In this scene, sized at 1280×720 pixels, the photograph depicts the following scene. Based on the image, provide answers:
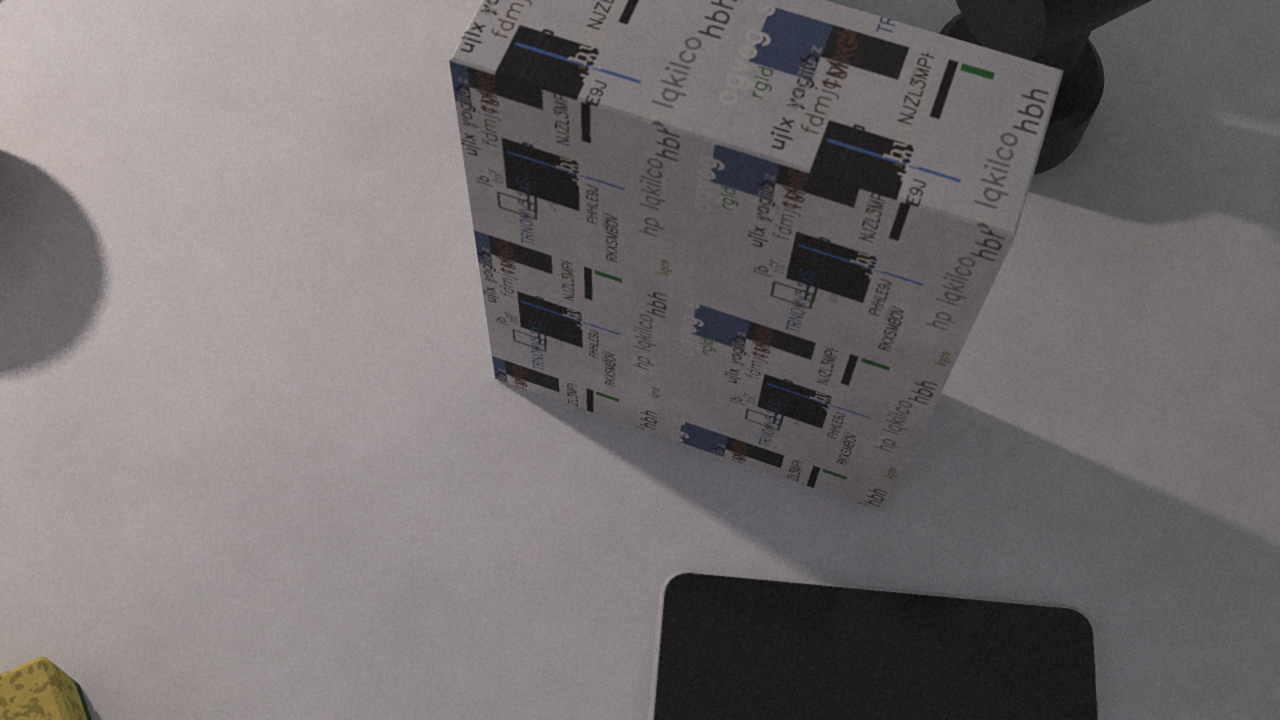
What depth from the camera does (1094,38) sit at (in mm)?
662

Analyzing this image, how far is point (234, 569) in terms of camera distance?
0.539m

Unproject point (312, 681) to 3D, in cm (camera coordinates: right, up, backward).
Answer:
(-11.7, -11.4, -52.1)

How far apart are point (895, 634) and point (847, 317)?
0.465 ft

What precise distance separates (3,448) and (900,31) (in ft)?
1.219

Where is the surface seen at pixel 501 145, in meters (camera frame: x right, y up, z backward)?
(-0.041, 0.063, -0.429)

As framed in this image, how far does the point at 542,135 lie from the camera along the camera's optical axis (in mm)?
416

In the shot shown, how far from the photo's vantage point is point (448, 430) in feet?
1.858

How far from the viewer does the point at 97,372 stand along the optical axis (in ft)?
1.883

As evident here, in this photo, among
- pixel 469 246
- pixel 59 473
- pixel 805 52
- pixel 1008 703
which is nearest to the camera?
pixel 805 52

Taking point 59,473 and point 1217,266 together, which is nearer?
point 59,473

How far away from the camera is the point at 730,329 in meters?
0.475

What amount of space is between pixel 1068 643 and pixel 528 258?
0.238 metres

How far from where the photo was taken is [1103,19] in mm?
553

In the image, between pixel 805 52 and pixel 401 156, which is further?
pixel 401 156

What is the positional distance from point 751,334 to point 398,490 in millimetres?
162

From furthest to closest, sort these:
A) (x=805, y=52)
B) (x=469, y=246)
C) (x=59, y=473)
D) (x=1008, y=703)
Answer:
(x=469, y=246) > (x=59, y=473) > (x=1008, y=703) > (x=805, y=52)

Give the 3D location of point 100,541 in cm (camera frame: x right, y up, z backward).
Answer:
(-20.0, -6.7, -54.2)

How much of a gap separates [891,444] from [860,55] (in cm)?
15.3

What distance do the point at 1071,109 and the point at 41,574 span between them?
1.446 ft

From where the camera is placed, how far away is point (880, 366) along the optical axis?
461mm

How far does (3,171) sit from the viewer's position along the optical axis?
2.020 ft

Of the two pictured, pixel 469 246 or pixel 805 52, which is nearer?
pixel 805 52
